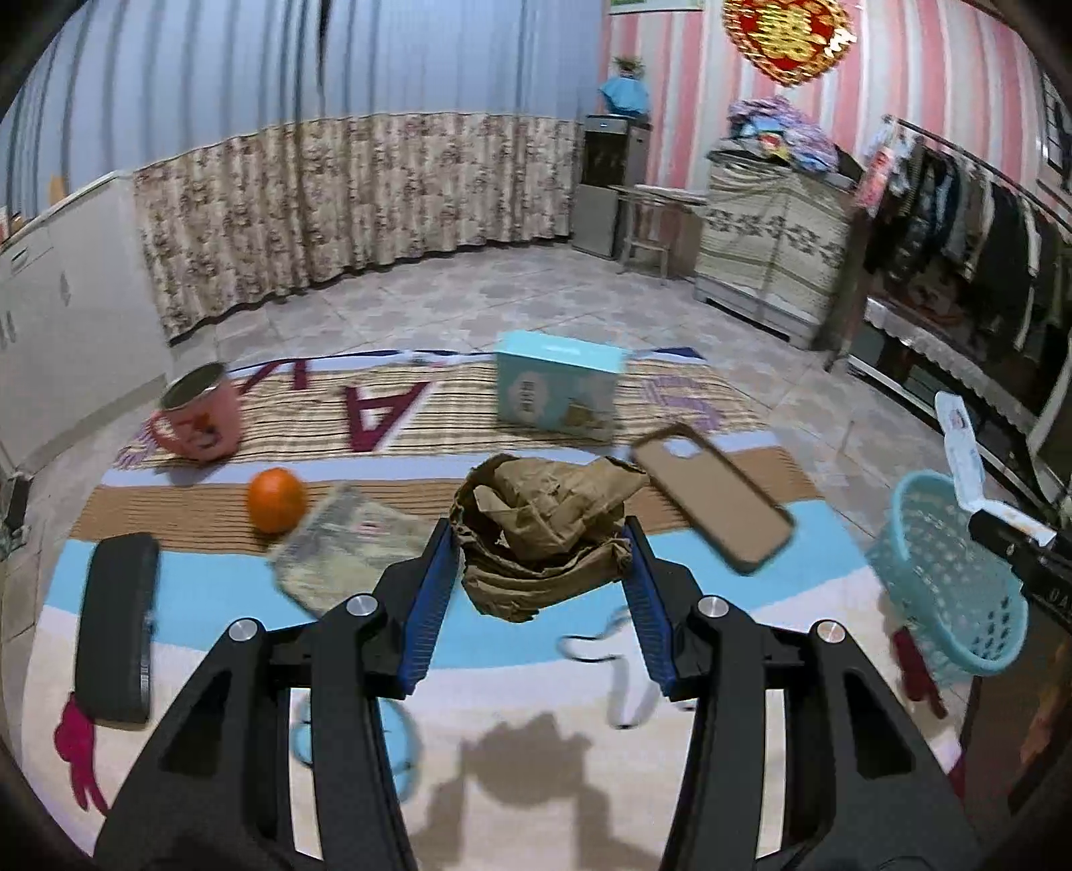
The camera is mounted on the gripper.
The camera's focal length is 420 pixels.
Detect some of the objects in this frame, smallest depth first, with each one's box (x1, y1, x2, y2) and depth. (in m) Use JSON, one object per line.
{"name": "orange fruit", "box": [247, 467, 308, 535], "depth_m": 0.238}
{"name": "pink mug", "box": [149, 362, 242, 462], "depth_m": 0.263}
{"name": "brown phone case", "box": [632, 423, 795, 574], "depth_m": 0.280}
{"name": "light blue box", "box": [496, 331, 627, 442], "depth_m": 0.344}
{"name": "floral curtain", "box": [135, 113, 579, 338], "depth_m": 1.488}

